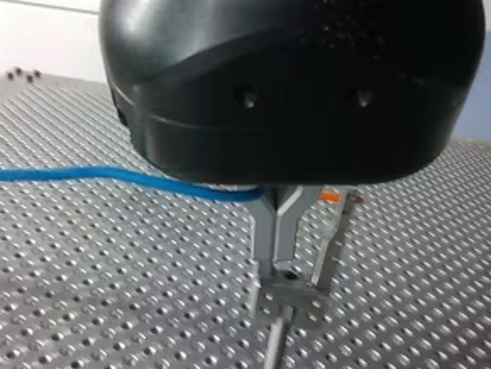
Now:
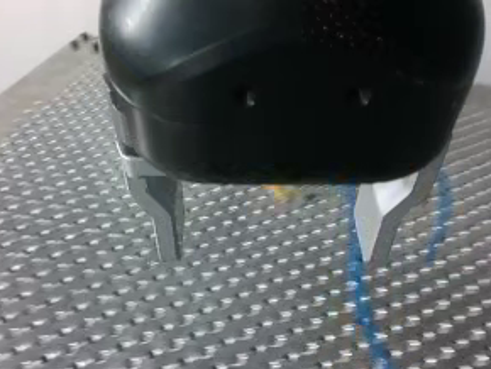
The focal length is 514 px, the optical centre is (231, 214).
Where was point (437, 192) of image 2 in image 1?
hidden
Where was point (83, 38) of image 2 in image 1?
[16, 70]
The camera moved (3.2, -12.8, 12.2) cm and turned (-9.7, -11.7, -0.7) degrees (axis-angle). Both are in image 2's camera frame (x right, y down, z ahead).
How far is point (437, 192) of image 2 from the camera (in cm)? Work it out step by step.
Same point in image 1: hidden, so can't triangulate
Depth ~ 45.3 cm
